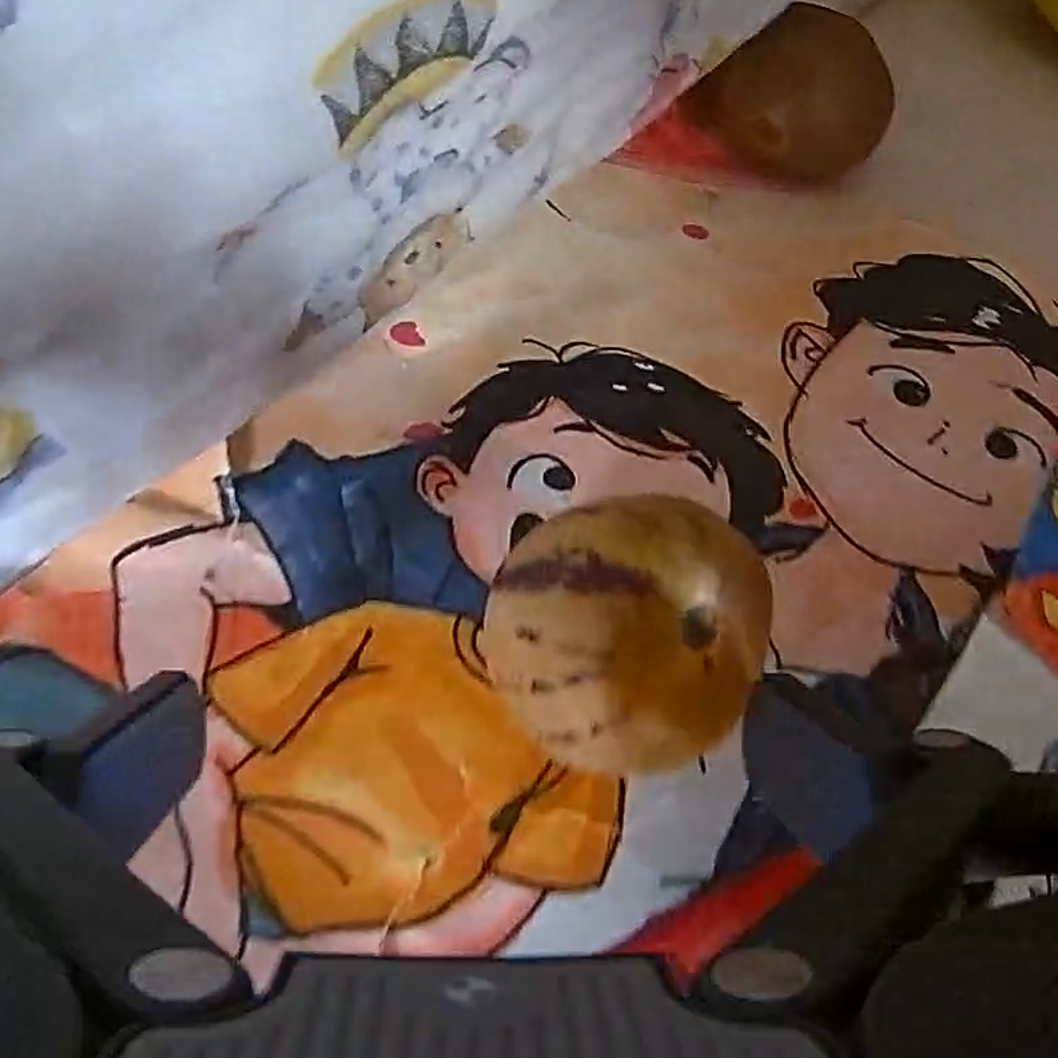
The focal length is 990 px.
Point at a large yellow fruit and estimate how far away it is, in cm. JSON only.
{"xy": [623, 643], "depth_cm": 14.9}
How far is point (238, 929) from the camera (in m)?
0.149
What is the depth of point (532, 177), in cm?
19.1
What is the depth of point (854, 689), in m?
0.184
